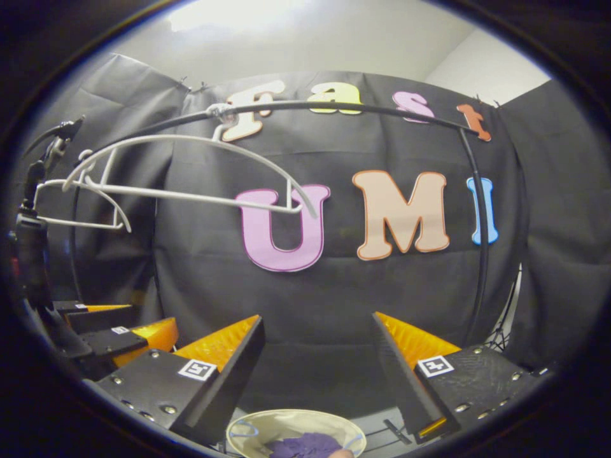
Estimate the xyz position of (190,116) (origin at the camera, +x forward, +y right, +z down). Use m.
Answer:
(0.248, -0.194, -0.213)

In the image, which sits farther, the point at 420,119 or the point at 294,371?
the point at 294,371

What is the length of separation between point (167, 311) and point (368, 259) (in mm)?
726

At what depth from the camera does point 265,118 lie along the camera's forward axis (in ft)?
2.210

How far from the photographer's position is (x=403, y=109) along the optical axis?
2.143 feet

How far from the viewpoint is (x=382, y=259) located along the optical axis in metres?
0.581

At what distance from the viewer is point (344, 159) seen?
60.9 centimetres

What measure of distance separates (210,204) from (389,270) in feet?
2.047

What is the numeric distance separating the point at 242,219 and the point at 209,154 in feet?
1.122

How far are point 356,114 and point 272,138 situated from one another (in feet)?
1.100

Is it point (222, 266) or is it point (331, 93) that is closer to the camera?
point (222, 266)

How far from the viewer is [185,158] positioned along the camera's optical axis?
65.1 centimetres

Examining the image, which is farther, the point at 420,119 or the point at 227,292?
the point at 227,292

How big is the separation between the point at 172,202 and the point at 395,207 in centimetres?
75.2

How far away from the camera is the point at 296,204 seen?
2.015 ft

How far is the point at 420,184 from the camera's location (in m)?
0.575

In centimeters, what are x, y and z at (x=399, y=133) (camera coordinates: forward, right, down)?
(62.4, 34.4, -40.7)

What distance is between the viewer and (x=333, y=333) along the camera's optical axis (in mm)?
567

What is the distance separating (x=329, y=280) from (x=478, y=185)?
491 mm

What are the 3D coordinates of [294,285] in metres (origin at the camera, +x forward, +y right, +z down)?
(0.593, -0.035, 0.195)

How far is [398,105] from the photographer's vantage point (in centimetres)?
65.8

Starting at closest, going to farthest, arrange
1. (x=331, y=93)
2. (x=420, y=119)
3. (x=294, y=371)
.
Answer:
(x=420, y=119), (x=294, y=371), (x=331, y=93)

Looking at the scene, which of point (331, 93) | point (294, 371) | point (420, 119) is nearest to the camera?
point (420, 119)
